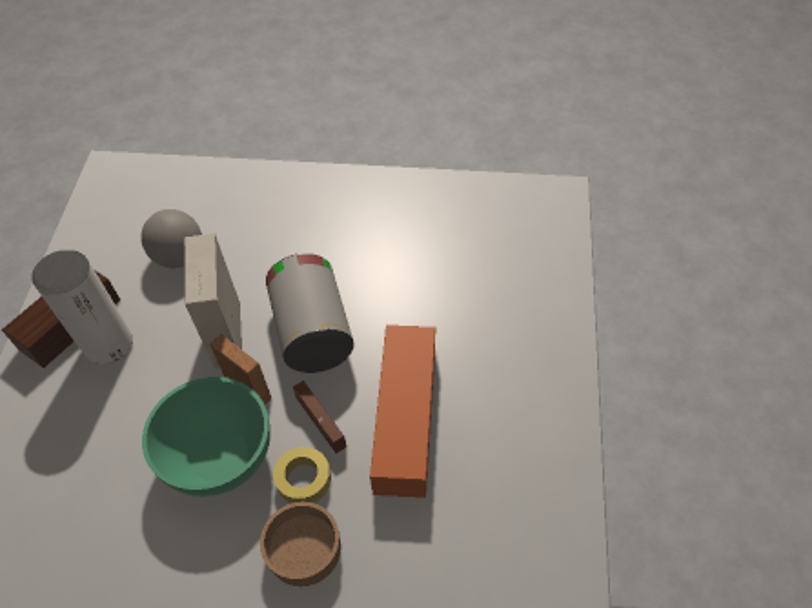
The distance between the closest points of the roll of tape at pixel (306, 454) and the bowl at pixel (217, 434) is 1.2 cm.
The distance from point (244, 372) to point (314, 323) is 8.3 cm.
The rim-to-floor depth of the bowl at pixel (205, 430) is 5.4 cm.
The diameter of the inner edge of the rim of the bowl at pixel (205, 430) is 10.9 cm.
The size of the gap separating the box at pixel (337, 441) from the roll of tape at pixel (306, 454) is 1.4 cm.
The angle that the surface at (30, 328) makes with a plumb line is 90 degrees.
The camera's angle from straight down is 36 degrees.
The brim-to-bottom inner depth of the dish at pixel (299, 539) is 2.2 cm.
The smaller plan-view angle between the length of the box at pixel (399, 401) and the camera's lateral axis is 86 degrees.
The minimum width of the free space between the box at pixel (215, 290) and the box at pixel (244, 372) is 0.6 cm.
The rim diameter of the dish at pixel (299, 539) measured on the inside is 6.4 cm.
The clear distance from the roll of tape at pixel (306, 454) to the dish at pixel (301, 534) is 0.8 cm.
